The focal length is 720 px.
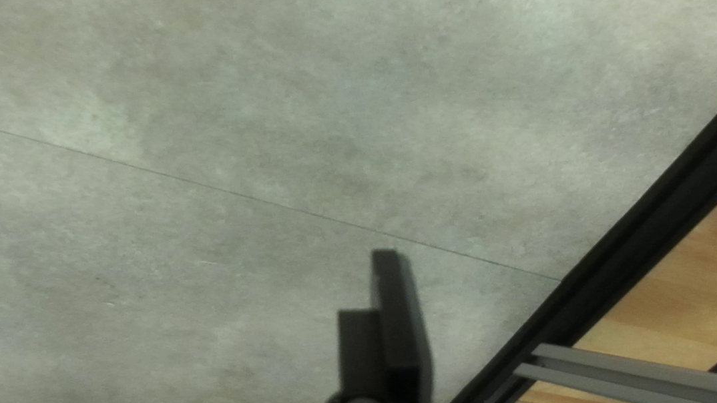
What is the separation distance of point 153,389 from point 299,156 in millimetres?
177

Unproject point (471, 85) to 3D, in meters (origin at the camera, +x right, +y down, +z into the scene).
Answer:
(0.045, -0.046, 0.295)

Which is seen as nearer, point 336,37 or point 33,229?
point 336,37

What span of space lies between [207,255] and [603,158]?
187mm

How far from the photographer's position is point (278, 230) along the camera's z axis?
1.089ft

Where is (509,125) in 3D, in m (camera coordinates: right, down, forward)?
(0.064, -0.032, 0.311)

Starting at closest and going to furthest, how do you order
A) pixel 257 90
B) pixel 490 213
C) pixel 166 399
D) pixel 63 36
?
1. pixel 63 36
2. pixel 257 90
3. pixel 490 213
4. pixel 166 399

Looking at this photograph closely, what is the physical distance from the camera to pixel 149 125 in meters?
0.287

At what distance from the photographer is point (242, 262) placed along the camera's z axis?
0.341m

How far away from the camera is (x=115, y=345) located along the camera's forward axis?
1.205 ft

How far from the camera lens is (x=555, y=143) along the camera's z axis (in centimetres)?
32.0

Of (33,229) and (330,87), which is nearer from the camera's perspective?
(330,87)

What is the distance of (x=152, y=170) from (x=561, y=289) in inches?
8.58

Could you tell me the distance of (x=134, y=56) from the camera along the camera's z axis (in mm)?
267

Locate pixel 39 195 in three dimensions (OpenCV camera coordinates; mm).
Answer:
(-134, -2, 302)

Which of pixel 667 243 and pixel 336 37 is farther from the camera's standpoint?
pixel 667 243

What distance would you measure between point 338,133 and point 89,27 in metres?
0.102

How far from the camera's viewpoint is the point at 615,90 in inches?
12.06

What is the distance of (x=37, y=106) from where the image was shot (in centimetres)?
27.5

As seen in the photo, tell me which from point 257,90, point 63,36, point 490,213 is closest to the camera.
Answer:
point 63,36

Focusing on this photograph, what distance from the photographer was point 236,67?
27.6cm

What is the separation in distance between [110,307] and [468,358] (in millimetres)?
201

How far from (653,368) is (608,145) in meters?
0.102
